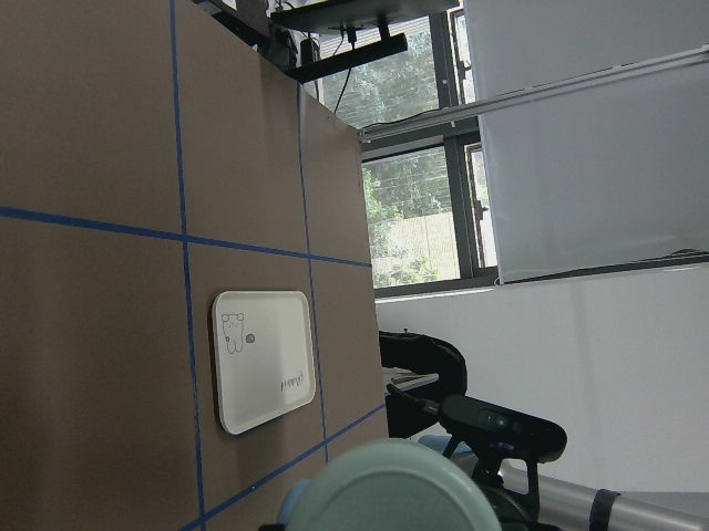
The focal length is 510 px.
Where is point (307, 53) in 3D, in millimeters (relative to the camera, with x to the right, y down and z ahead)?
(-130, -595, 1425)

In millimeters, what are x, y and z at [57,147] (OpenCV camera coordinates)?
(-330, -134, 570)

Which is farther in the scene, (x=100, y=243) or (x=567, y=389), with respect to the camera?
(x=567, y=389)

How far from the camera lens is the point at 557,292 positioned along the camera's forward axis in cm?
234.7

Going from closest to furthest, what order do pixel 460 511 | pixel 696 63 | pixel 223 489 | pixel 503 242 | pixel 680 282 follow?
pixel 460 511, pixel 223 489, pixel 696 63, pixel 680 282, pixel 503 242

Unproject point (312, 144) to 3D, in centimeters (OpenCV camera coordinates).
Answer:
(-9.7, -28.9, 120.3)

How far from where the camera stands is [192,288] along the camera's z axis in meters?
0.752

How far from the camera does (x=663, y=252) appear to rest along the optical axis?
2343 mm

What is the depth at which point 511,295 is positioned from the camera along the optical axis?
2419 mm

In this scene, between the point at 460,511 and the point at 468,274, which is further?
the point at 468,274

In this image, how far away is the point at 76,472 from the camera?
0.546 metres

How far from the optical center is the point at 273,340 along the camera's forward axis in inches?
36.78

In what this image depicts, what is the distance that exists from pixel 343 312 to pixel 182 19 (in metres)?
0.715

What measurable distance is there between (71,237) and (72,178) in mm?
68

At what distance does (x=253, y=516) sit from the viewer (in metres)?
0.824

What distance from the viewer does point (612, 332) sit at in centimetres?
225.9

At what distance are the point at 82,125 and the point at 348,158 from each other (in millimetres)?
868

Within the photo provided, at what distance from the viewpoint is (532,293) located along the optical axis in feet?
7.828

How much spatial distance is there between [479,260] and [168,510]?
230.7 cm

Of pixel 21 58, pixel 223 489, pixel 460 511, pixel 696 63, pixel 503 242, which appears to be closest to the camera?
pixel 460 511

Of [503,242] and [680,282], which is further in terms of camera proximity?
[503,242]

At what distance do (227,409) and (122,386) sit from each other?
0.207m

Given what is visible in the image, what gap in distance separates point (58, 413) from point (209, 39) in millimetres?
636
